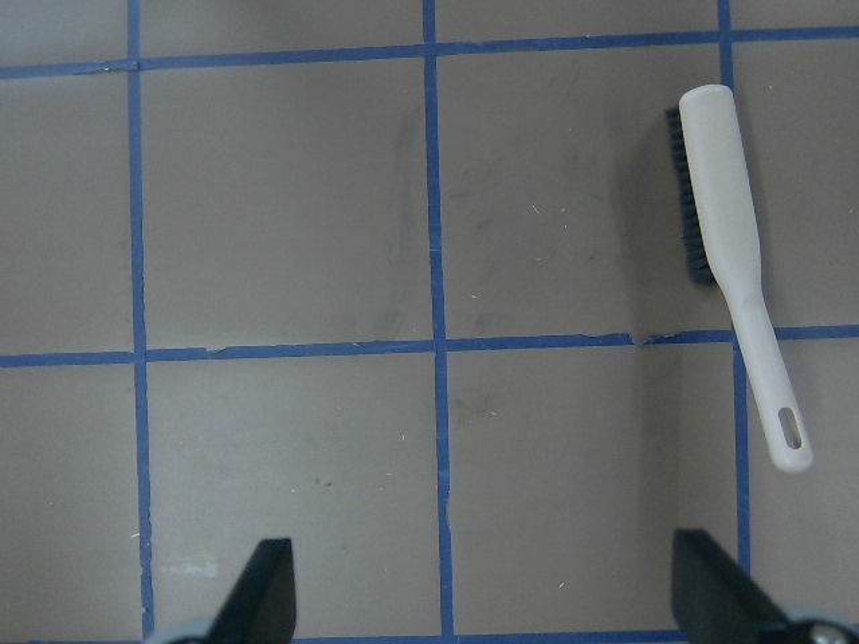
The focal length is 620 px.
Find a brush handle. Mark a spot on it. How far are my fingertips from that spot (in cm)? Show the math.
Where the fingertips would meet: at (478, 548), depth ~ 16.0 cm
Brush handle: at (783, 421), depth ~ 41.3 cm
Forward = object depth - fingertip depth = 41.3 - 16.0 = 25.3 cm
Right of the fingertips ~ 22.2 cm
Down from the fingertips ~ 0.7 cm
Straight-line distance = sqrt(forward**2 + right**2 + down**2) = sqrt(25.3**2 + 22.2**2 + 0.7**2) = 33.7 cm
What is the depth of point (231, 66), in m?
0.502
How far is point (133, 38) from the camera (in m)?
0.504
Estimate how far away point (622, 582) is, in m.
0.494
